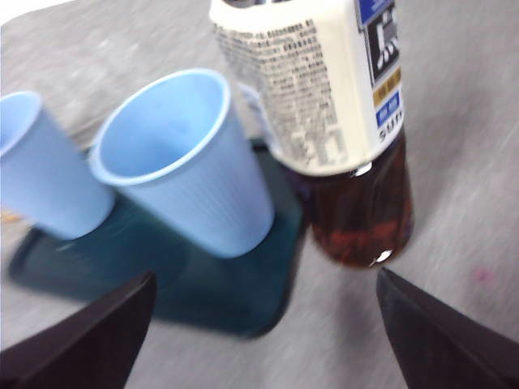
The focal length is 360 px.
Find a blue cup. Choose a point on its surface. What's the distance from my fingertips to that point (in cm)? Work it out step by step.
Where the fingertips would meet: at (268, 281), depth ≈ 12.3 cm
Blue cup: at (172, 147), depth ≈ 25.3 cm
Ahead = object depth - fingertip depth = 25.3 - 12.3 = 13.0 cm
Right of the fingertips ≈ -6.6 cm
Down from the fingertips ≈ -6.1 cm
Total distance = sqrt(ahead^2 + right^2 + down^2) = sqrt(13.0^2 + (-6.6)^2 + (-6.1)^2) = 15.8 cm
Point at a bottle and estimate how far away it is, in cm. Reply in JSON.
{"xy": [314, 64], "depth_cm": 11.4}
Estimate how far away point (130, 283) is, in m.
0.111
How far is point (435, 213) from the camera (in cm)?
23.5
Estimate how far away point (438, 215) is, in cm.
23.4
